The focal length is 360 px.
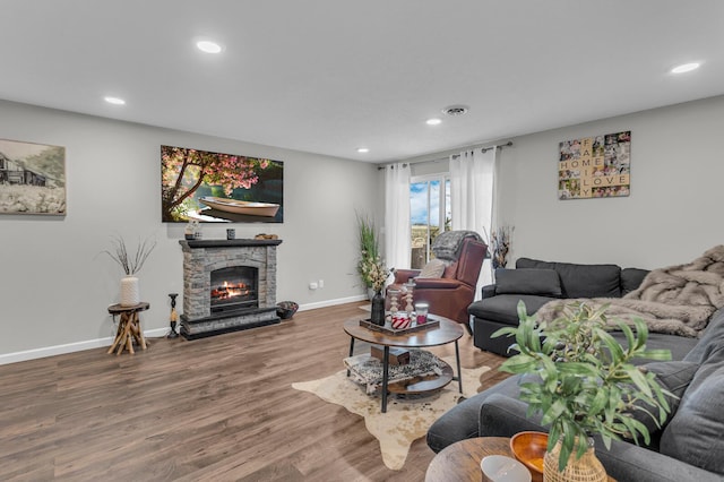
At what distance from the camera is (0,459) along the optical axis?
79.4 inches

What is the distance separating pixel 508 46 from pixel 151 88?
9.31 feet

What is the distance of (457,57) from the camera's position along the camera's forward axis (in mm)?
2502

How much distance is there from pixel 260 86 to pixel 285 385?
2485 mm

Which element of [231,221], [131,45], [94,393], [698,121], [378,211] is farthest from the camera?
[378,211]

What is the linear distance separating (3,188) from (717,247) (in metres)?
6.42

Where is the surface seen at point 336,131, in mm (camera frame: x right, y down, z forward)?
(-310, -1329, 4398)

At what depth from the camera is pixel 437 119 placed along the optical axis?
3.90 meters

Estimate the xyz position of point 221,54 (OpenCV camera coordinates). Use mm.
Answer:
(-965, -1275, 2475)

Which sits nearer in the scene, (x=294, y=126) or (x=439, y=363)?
(x=439, y=363)

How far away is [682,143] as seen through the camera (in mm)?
3463

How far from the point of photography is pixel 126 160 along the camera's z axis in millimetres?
4062

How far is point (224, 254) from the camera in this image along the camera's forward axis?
4.55 m

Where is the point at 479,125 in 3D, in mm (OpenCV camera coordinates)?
(1329, -1316, 4102)

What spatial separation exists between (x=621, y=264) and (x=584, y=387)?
12.6 ft

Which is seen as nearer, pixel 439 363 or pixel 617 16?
pixel 617 16

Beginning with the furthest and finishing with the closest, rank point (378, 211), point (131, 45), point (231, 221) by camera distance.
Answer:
point (378, 211) → point (231, 221) → point (131, 45)

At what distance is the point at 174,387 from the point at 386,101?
3.07 metres

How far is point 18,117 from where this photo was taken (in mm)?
3453

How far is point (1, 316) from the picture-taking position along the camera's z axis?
11.2 feet

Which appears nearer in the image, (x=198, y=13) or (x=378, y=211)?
(x=198, y=13)

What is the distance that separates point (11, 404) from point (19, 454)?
0.83 metres

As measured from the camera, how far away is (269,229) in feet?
17.2
